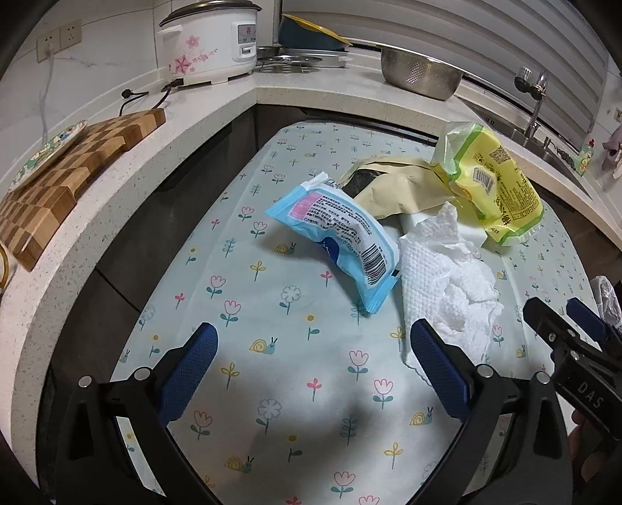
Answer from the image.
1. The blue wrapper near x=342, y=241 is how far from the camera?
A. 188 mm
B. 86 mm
A
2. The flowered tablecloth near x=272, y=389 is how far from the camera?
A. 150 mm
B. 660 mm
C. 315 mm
A
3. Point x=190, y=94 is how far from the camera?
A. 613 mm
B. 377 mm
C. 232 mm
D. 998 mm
B
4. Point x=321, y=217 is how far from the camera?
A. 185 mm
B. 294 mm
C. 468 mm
A
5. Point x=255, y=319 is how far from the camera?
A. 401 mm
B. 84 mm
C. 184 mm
C
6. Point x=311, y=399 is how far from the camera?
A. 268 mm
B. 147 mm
B
